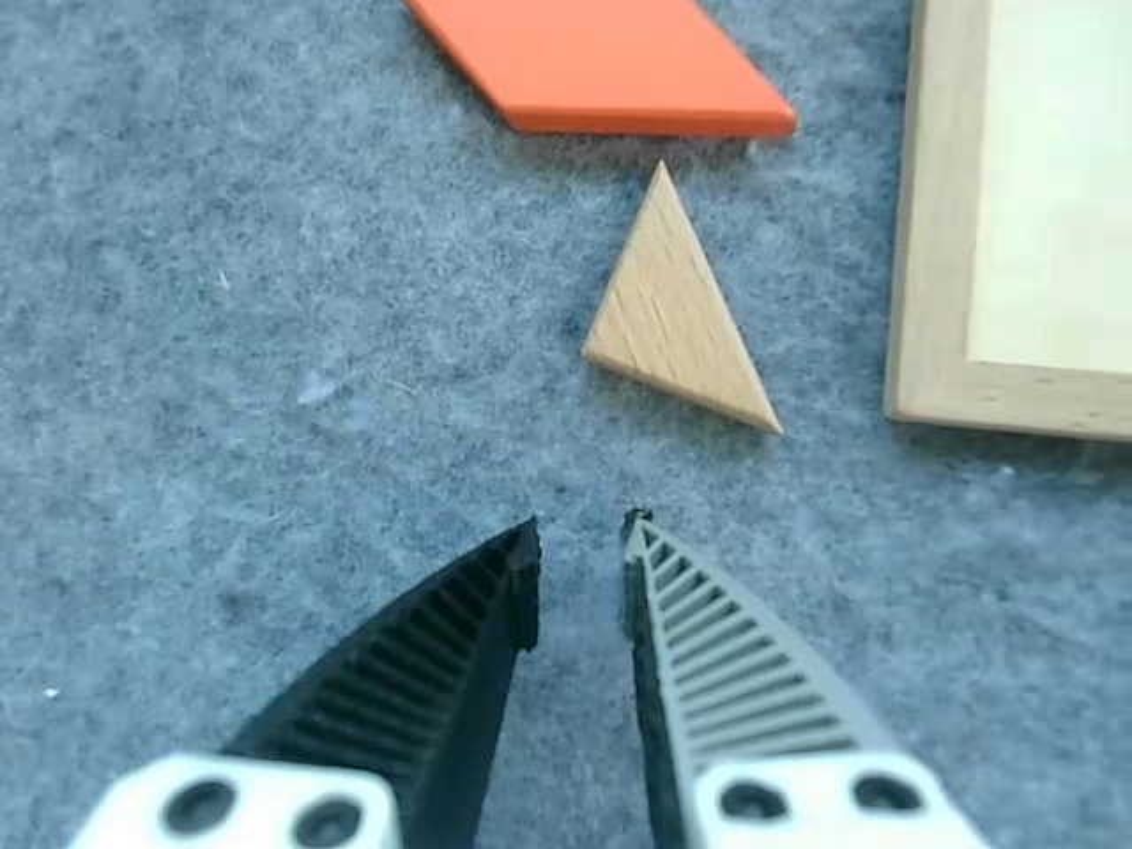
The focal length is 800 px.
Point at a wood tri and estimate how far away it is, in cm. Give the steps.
Pixel: (678, 312)
Endpoints: (585, 357), (723, 296)
Size in the image = √((723 − 585)² + (357 − 296)²) = 151 px
Actual size ≈ 2.4 cm
Depth = focal length × actual size ÷ size in the image = 800 × 2.4 ÷ 151 = 12.7 cm
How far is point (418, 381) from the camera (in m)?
0.143
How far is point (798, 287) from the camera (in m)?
0.135
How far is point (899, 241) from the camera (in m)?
0.129
